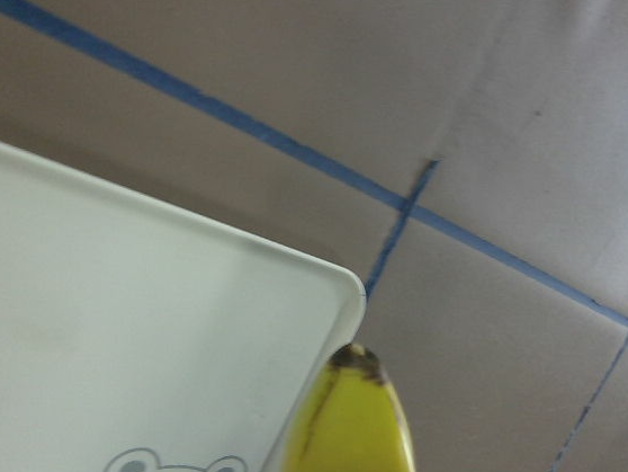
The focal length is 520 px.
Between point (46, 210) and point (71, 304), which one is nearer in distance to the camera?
point (46, 210)

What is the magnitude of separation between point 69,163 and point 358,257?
0.19 m

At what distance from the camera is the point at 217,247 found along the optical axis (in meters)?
0.30

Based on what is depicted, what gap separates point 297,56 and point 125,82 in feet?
0.31

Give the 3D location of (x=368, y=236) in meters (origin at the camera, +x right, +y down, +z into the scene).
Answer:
(0.037, 0.000, 0.361)

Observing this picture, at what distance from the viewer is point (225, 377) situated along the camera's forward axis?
338 mm

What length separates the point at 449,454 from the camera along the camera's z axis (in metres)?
0.51

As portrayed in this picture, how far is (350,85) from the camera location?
0.31 m

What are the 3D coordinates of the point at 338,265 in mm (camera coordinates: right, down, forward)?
(16, 20, 356)

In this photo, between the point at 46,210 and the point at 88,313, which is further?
the point at 88,313

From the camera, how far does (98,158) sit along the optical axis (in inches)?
10.04

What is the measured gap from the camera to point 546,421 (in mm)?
582

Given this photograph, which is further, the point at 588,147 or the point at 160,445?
the point at 588,147

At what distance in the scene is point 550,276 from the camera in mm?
489

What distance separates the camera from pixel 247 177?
0.30 m

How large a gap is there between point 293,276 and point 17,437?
7.04 inches

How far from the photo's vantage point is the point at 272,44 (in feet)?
0.92

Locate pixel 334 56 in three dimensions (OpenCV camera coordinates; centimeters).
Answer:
(1.2, -10.3, 30.1)

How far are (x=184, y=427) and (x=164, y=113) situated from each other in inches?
7.83

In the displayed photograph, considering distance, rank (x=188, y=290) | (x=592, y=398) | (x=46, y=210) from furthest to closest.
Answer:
(x=592, y=398) → (x=188, y=290) → (x=46, y=210)

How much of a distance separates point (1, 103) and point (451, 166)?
0.922ft

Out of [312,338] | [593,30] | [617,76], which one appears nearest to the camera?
[312,338]

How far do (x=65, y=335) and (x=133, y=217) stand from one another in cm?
7.3
